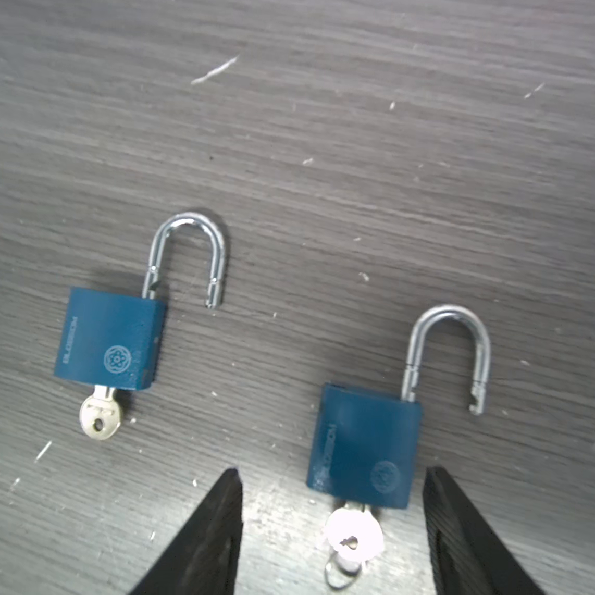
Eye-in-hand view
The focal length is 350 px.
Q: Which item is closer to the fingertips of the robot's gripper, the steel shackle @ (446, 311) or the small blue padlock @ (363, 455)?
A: The small blue padlock.
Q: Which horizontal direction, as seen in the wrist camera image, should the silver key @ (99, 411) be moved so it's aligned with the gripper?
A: Right.
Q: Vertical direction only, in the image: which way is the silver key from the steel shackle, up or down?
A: Down.
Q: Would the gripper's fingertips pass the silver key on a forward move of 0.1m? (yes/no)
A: Yes.
